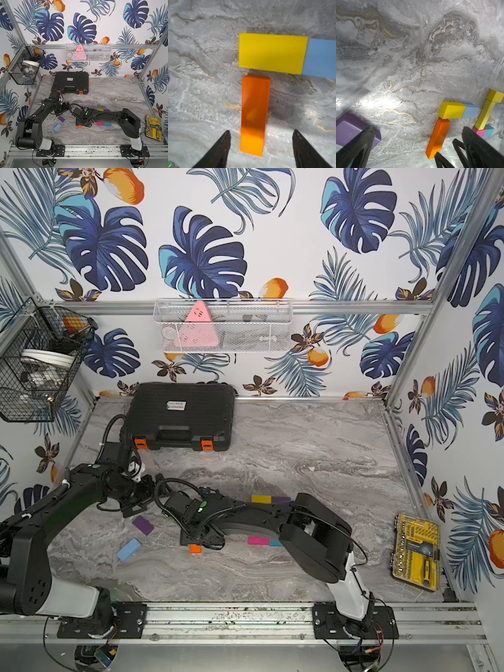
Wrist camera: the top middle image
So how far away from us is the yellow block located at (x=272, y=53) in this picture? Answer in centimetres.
Approximately 8.4 centimetres

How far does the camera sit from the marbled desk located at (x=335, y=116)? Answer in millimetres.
Approximately 92 millimetres

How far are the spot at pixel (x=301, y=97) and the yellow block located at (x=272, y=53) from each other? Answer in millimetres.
Approximately 56 millimetres

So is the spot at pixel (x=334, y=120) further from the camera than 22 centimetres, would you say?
No

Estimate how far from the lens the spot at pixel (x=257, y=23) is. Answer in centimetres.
Approximately 9.7 centimetres

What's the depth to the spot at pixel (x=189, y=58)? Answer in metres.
Approximately 0.132 metres

